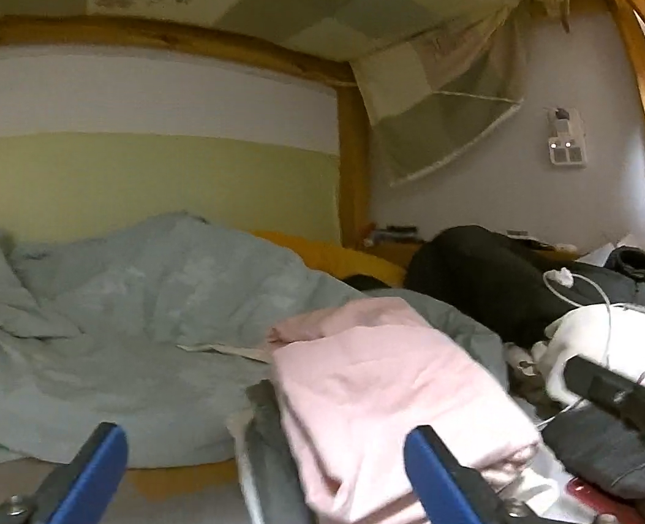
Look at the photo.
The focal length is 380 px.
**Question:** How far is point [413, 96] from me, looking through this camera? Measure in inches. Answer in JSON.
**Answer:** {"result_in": 39.8}

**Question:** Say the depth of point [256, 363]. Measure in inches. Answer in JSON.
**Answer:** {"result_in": 18.7}

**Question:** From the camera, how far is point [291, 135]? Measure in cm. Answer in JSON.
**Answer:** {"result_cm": 118.0}

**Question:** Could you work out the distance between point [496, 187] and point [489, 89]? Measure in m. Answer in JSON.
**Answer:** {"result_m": 0.255}

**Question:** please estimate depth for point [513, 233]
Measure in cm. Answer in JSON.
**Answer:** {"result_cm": 82.3}

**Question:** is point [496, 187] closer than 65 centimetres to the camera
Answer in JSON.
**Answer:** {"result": false}

